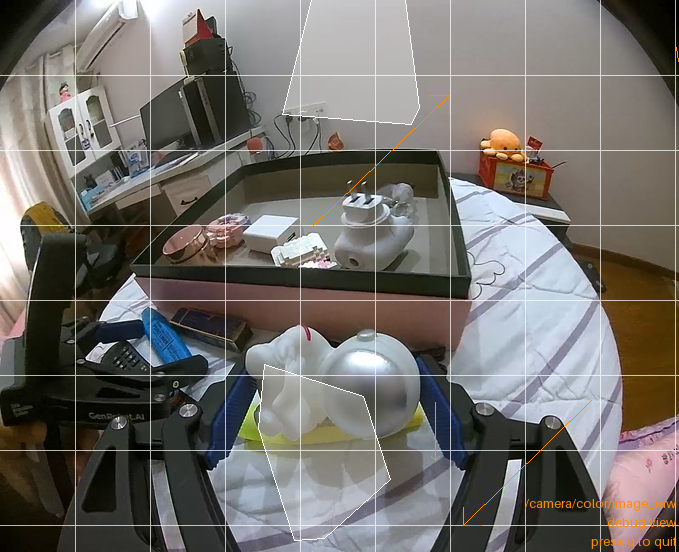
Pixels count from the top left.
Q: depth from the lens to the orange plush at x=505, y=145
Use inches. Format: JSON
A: {"result_in": 29.5}
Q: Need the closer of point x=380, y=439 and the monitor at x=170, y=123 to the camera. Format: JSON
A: {"result": "point x=380, y=439"}
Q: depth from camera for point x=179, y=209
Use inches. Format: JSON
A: {"result_in": 40.2}
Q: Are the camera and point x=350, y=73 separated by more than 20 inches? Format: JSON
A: {"result": true}
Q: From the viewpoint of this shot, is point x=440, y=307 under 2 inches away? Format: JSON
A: {"result": false}
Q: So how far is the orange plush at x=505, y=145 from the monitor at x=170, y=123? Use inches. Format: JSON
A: {"result_in": 66.7}
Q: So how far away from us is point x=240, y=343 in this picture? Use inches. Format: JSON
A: {"result_in": 6.8}
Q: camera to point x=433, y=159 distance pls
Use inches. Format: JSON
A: {"result_in": 10.4}
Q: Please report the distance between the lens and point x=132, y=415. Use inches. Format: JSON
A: {"result_in": 3.8}
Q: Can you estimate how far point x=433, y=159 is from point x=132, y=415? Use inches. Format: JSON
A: {"result_in": 14.0}
